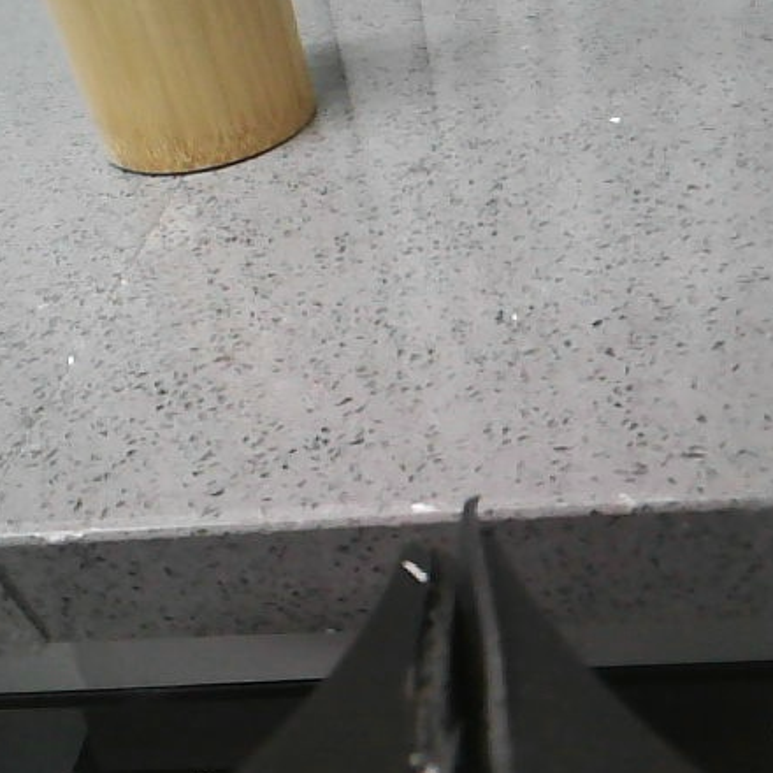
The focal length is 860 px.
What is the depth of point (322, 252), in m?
0.250
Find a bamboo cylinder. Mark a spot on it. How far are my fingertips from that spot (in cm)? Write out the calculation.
Where the fingertips would meet: pixel (457, 607), depth ≈ 11.7 cm
Bamboo cylinder: pixel (176, 58), depth ≈ 27.8 cm
Ahead = object depth - fingertip depth = 27.8 - 11.7 = 16.1 cm
Right of the fingertips ≈ -8.6 cm
Down from the fingertips ≈ -13.1 cm
Total distance = √(ahead² + right² + down²) = √(16.1² + (-8.6)² + (-13.1)²) = 22.5 cm
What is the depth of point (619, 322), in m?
0.205
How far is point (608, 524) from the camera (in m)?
0.164
